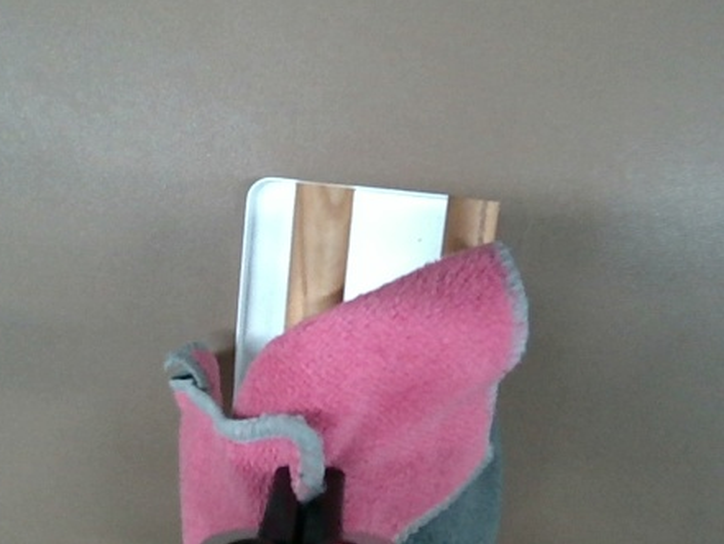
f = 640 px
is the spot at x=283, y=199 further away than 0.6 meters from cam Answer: no
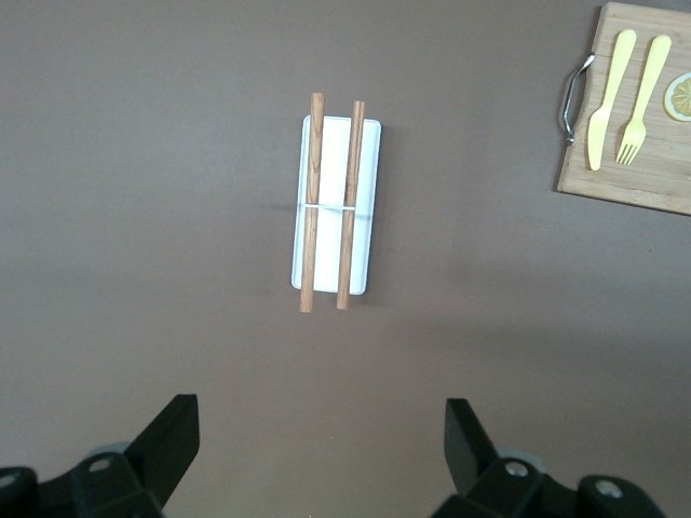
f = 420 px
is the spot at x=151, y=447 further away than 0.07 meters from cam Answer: yes
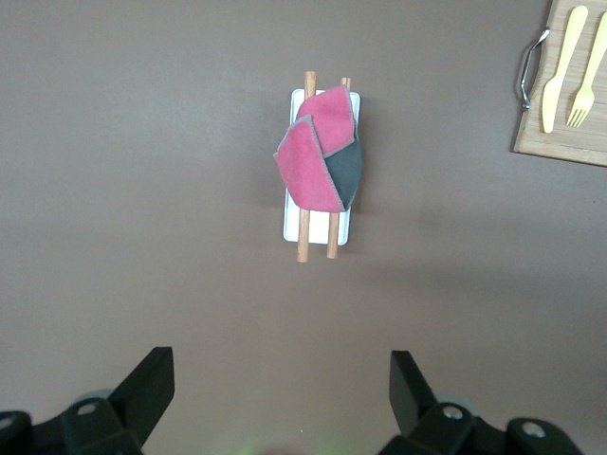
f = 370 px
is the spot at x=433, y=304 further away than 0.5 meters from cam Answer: yes
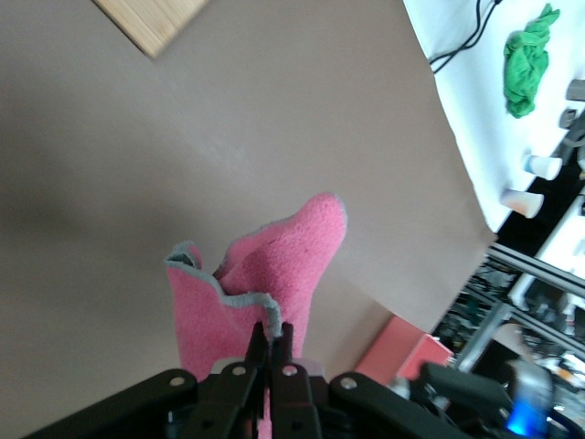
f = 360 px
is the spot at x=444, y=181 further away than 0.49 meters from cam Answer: yes
